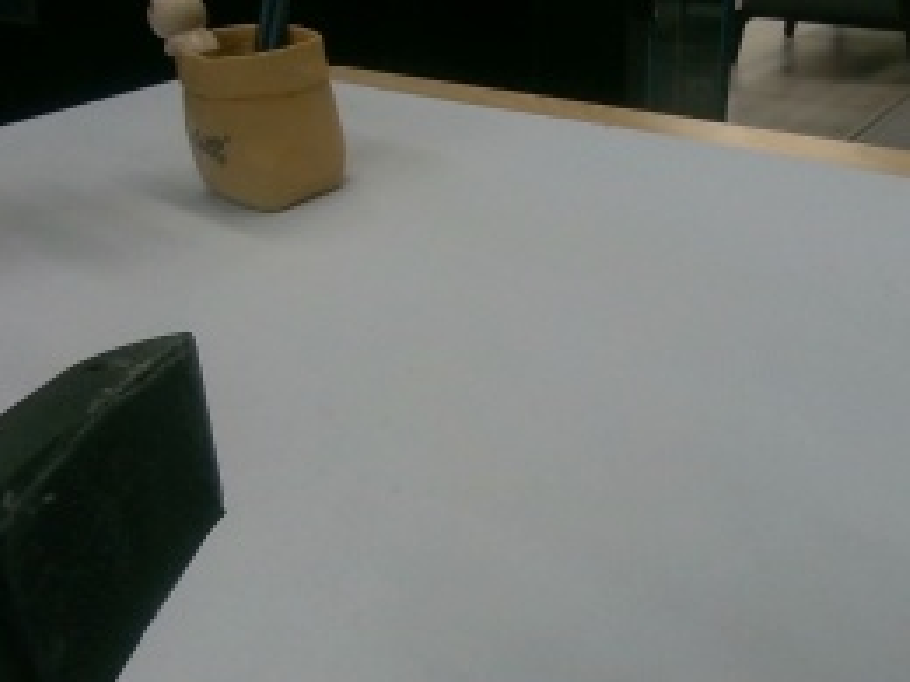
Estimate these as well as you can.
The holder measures 7.6 centimetres across.
